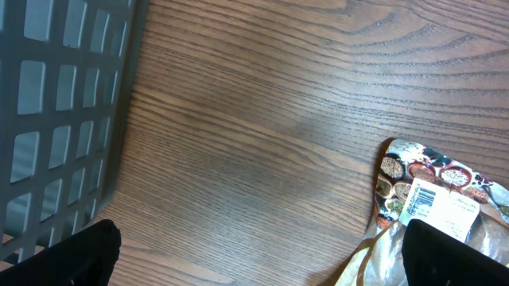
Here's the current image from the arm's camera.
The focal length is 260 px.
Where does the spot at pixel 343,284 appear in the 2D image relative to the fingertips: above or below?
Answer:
The spot at pixel 343,284 appears below the fingertips in the 2D image.
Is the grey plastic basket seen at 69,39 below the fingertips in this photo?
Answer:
No.
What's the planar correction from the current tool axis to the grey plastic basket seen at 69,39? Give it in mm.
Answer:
It's 105 mm to the left and 62 mm up.
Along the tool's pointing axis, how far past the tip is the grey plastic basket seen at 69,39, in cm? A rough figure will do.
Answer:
8 cm.
